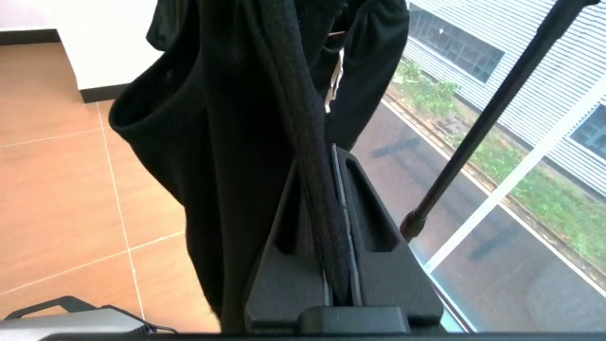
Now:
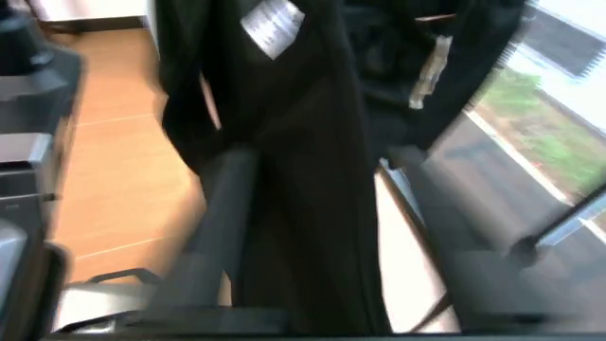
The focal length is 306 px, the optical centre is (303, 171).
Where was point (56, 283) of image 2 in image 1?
out of view
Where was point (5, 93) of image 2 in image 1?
out of view
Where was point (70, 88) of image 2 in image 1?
out of view
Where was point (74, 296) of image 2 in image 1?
out of view
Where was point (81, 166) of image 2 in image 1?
out of view
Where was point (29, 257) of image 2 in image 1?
out of view
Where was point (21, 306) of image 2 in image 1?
out of view
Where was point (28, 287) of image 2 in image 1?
out of view
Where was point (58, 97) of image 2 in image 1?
out of view
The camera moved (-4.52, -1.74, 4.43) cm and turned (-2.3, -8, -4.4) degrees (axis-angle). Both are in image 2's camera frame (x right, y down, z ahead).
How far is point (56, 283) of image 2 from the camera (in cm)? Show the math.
In image 1: out of view, so can't triangulate
Depth ≈ 39.8 cm
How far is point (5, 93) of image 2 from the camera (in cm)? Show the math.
In image 1: out of view, so can't triangulate
Depth ≈ 41.1 cm
